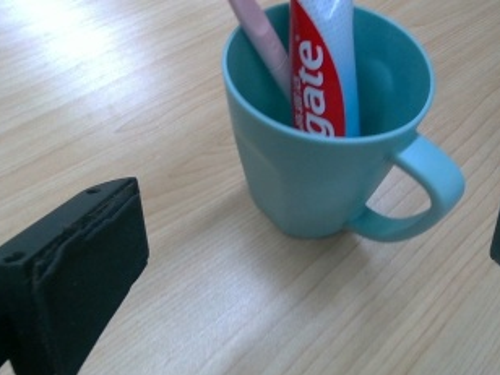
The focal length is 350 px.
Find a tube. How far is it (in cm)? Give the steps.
Location: (322, 67)
Edges: (291, 70), (356, 67)
Span in the image = √((356 - 291)² + (70 - 67)²) = 65 px
Real span ≈ 2.7 cm
Depth = focal length × real span / span in the image = 350 × 2.7 / 65 = 14.5 cm
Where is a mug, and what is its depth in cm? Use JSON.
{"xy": [327, 163], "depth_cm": 13.3}
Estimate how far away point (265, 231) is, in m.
0.213
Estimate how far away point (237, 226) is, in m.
0.213
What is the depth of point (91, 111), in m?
0.251
